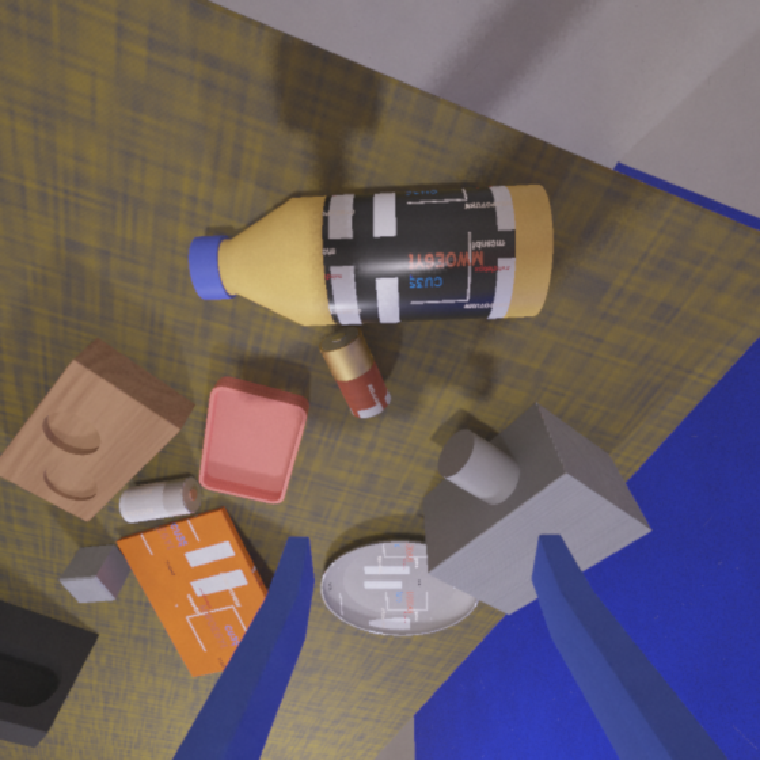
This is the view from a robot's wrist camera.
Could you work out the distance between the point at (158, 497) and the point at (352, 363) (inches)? 7.3
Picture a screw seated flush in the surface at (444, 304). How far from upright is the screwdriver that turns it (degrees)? 26
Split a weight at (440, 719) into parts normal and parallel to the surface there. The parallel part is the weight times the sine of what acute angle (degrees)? 90
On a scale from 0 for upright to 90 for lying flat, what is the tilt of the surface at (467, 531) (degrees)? 0
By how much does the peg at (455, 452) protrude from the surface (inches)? 1.5
